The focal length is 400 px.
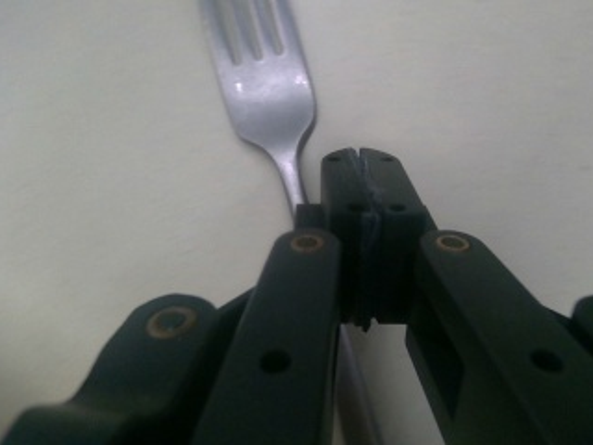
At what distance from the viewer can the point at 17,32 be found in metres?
0.111

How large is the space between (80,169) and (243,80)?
4.9cm

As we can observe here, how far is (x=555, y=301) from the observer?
0.342ft

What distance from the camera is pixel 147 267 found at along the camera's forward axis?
0.108 meters

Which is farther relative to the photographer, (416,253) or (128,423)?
(416,253)

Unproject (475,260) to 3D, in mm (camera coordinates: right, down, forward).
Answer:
(33, 7, 72)

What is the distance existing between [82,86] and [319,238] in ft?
0.256

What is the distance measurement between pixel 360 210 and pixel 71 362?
0.086 meters

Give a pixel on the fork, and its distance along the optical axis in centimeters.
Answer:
(265, 84), 10.8 centimeters

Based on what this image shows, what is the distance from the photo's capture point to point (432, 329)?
0.251 feet

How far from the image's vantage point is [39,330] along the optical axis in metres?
0.110

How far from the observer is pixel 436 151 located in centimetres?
10.5

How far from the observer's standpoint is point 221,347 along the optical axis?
0.211 feet

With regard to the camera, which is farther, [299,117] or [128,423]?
[299,117]

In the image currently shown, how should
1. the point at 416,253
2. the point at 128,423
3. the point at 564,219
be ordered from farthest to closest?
the point at 564,219 > the point at 416,253 > the point at 128,423

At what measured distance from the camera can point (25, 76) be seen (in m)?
0.112

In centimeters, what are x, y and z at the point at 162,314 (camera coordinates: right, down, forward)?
(-2.1, 1.5, 6.6)
